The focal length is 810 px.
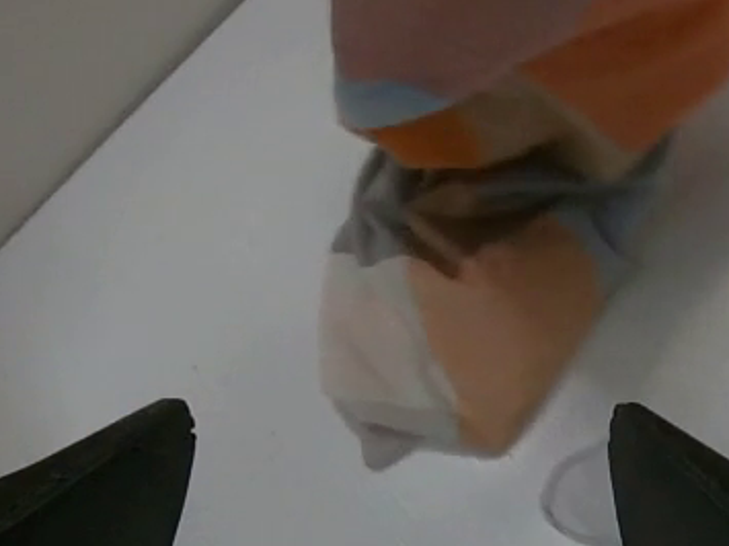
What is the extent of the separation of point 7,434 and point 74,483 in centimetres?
52.1

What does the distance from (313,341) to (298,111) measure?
7.03 inches

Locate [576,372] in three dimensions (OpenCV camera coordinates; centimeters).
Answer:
(11.7, 5.5, 43.6)

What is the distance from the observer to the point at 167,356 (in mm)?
547

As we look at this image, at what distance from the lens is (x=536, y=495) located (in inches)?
16.40

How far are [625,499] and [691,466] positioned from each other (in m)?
0.032

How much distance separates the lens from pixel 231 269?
555 millimetres

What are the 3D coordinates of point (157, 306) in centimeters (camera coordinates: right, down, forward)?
(-14.2, 2.4, 56.6)

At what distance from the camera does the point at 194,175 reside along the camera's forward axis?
603mm

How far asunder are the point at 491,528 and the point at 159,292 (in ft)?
0.937

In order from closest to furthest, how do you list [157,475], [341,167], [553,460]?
[157,475], [553,460], [341,167]

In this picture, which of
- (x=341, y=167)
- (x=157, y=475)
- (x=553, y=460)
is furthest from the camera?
(x=341, y=167)

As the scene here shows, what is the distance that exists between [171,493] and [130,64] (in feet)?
1.776

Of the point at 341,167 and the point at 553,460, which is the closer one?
the point at 553,460

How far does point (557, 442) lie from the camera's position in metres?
0.424

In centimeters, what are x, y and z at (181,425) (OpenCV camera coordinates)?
(-3.2, 2.7, 14.5)

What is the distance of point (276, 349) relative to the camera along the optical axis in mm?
516

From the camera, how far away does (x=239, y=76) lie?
62.7 cm

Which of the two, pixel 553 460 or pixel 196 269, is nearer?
pixel 553 460

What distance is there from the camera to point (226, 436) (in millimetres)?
504

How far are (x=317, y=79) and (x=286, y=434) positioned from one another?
0.857 feet

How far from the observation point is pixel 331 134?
570 mm

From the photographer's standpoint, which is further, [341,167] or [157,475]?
[341,167]
